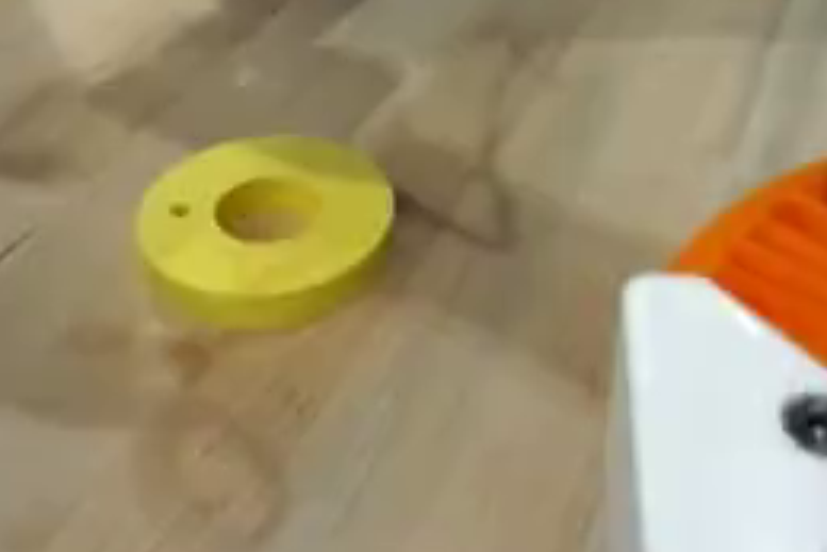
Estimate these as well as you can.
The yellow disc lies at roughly 432 mm from the camera.
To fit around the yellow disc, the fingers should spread 84 mm.
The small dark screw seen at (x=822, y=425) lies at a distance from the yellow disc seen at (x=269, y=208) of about 345 mm.
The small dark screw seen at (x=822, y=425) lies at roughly 116 mm from the camera.
